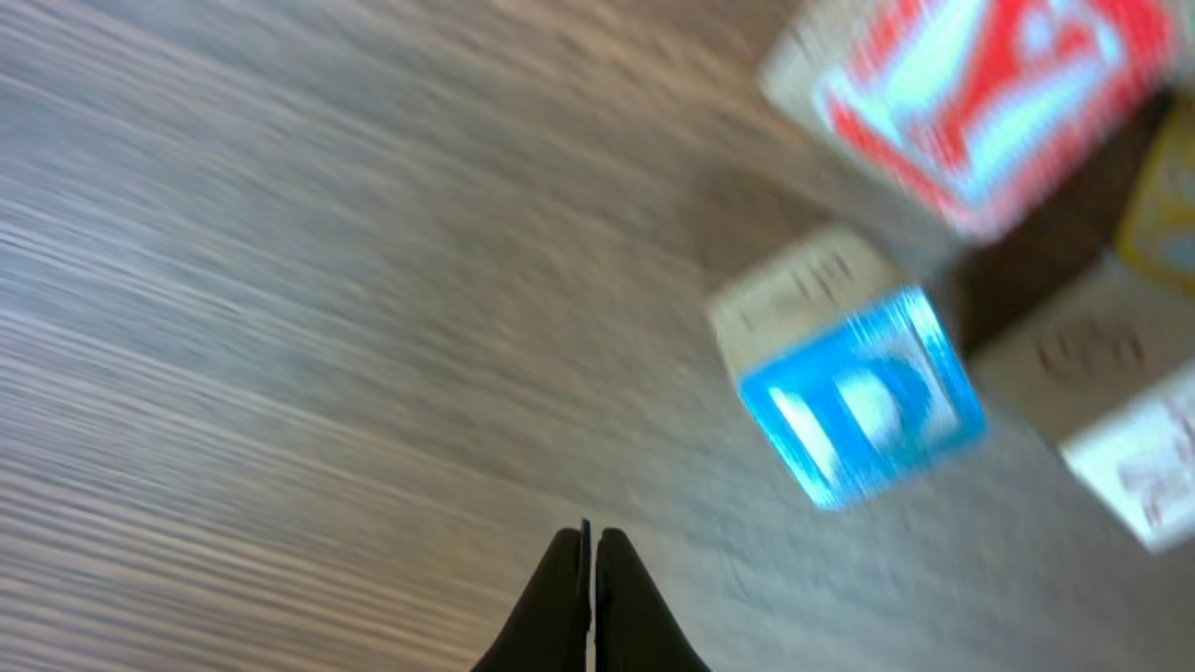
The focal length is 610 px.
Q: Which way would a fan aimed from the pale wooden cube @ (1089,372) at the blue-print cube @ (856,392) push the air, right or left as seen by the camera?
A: Left
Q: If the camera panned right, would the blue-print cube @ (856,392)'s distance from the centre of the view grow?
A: No
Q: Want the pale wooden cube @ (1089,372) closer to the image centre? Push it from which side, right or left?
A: Right
